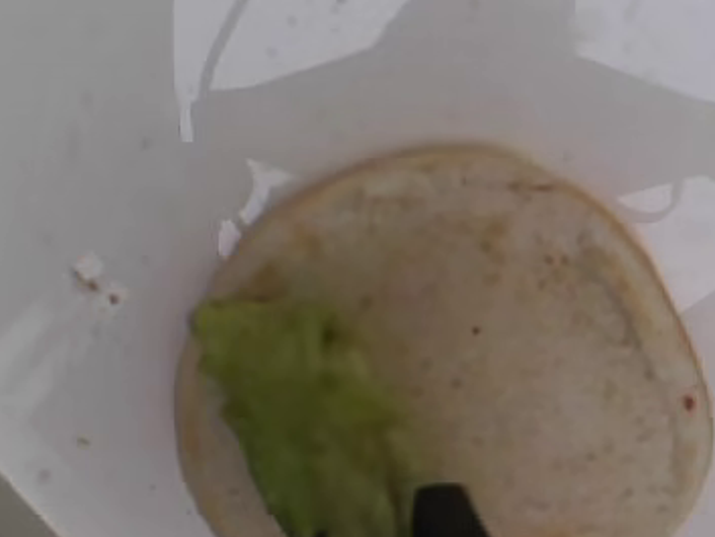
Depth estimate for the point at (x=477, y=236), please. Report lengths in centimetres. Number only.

15.3

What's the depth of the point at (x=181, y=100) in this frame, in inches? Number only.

6.3

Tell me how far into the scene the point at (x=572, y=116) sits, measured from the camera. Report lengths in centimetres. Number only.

15.5

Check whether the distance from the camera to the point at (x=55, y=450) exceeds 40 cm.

No.

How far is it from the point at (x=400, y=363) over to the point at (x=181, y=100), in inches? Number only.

2.2

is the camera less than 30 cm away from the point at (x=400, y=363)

Yes.

